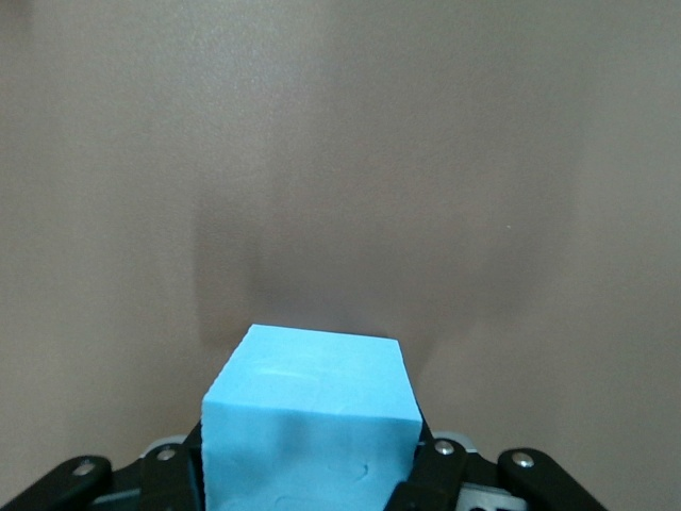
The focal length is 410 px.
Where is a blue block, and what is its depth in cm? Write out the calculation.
Pixel: (311, 417)
Endpoints: (202, 417), (420, 417)
Size in the image = 420 - 202 = 218 px
Real size ~ 6.0 cm
Depth = focal length * real size / size in the image = 410 * 6.0 / 218 = 11.3 cm
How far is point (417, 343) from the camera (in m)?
0.17
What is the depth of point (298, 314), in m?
0.17
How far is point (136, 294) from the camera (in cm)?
16.4
